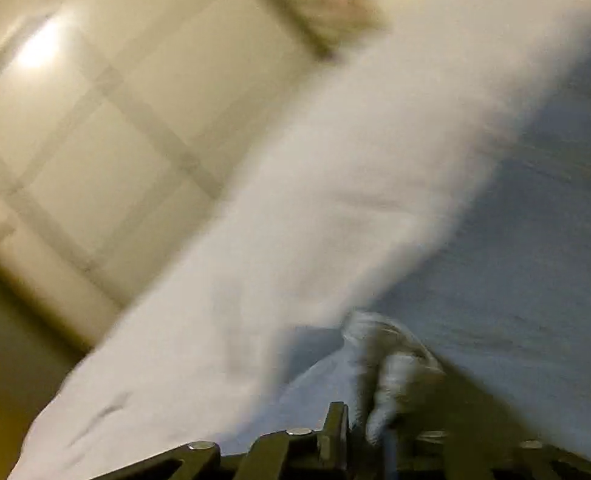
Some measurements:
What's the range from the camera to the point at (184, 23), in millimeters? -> 2170 mm
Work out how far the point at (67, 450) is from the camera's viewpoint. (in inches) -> 30.7 in
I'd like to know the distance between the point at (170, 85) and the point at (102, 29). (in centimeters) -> 52.2 cm
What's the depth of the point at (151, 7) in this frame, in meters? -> 2.122 m
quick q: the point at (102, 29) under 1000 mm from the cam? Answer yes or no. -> no
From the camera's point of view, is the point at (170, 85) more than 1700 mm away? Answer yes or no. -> yes
